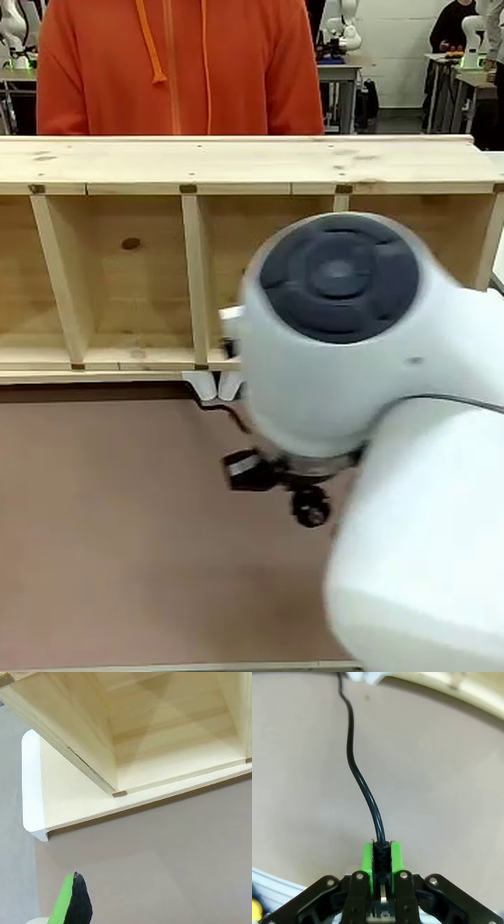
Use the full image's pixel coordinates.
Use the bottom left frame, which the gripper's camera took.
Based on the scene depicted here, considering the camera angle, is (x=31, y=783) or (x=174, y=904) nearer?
(x=174, y=904)

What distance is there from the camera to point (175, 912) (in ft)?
1.469

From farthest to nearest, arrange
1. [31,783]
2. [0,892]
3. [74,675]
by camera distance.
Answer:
[0,892] > [31,783] > [74,675]

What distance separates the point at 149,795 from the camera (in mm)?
444

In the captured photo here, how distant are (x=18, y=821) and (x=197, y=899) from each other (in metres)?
1.116

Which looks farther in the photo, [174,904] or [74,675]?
[174,904]

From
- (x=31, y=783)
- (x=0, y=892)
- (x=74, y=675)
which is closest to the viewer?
(x=74, y=675)

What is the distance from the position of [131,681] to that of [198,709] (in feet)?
0.371

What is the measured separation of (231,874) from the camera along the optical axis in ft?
1.444

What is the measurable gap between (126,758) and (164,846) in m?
0.141

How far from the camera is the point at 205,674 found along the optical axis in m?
0.471

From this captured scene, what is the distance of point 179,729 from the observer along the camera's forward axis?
45.5 cm

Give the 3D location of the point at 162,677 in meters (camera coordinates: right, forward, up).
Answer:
(0.056, 0.486, 0.186)

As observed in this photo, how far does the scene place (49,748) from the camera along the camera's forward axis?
1.735 feet

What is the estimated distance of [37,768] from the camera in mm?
521

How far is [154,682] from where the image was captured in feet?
1.600

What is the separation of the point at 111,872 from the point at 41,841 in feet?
0.442

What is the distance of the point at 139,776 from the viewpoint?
1.472ft

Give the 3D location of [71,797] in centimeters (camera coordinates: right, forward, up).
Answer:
(-8.1, 48.7, 0.0)

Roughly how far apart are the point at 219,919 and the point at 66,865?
25.1cm

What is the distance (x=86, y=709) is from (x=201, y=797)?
21.7cm

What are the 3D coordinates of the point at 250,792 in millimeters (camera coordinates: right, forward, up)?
(183, 464, 6)

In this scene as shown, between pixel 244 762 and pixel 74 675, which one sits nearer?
pixel 74 675
